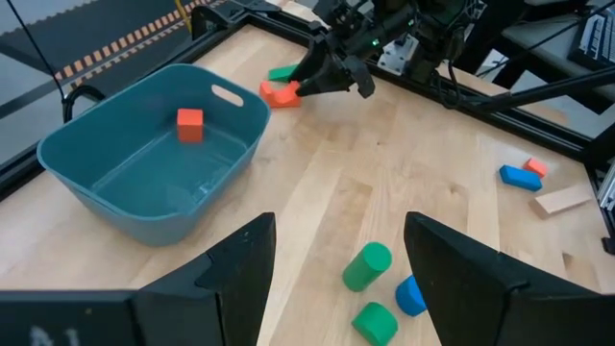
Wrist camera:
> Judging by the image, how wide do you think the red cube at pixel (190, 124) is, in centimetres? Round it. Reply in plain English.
The span of the red cube at pixel (190, 124) from edge to edge is 3 cm.
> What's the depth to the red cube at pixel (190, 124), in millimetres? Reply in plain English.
The camera sees the red cube at pixel (190, 124) at a depth of 386 mm.
